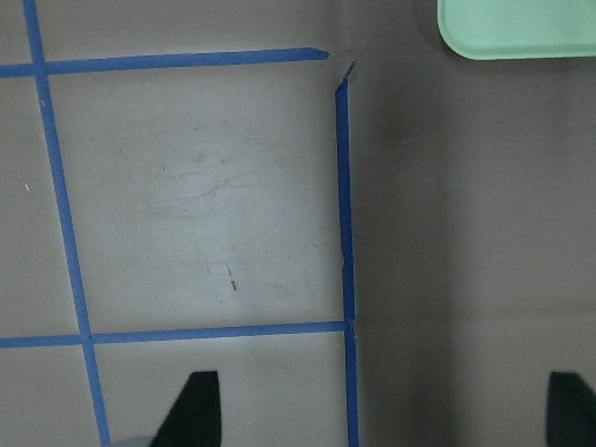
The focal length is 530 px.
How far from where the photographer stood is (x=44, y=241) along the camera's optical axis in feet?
1.57

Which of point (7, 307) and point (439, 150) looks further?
point (7, 307)

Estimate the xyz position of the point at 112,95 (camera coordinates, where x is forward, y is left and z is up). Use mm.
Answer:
(444, 151, 105)

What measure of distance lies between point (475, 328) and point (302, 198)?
7.91 inches

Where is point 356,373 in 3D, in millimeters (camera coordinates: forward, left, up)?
(503, -55, -141)

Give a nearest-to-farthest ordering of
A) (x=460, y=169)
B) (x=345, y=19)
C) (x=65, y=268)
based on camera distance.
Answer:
(x=345, y=19), (x=460, y=169), (x=65, y=268)

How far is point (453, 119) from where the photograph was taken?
43.8cm

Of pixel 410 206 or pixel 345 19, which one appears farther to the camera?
pixel 410 206

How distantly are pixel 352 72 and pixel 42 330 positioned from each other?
1.188ft

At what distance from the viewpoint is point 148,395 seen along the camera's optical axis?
1.698 feet

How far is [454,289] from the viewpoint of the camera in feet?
1.56

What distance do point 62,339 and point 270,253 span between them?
8.23 inches

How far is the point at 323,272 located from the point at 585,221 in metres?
0.23

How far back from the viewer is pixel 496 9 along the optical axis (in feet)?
1.35

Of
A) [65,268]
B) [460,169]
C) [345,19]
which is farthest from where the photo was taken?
[65,268]

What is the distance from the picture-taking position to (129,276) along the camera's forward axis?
48.5 centimetres

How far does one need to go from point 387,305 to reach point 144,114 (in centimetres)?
26.7

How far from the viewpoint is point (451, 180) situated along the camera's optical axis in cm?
45.2

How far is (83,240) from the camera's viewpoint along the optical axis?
47.8 centimetres

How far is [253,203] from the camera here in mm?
463

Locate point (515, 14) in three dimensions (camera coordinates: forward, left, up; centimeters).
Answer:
(41.2, -17.3, 16.6)

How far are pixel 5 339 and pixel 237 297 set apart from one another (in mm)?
218

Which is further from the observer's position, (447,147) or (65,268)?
(65,268)
